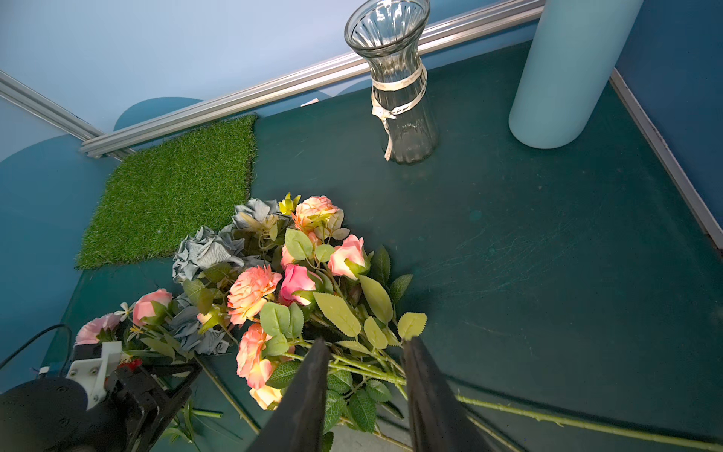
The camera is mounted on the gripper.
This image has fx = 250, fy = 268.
In the eye-in-hand camera, how far vertically is the light-blue vase at [563, 78] from the gripper's approach line? 8.9 centimetres up.
Given the gripper's current pointing direction, how far ahead of the fingertips is the light-blue vase at [563, 78]? Approx. 26.9 centimetres.
left or right for the light-blue vase at [563, 78] Right.
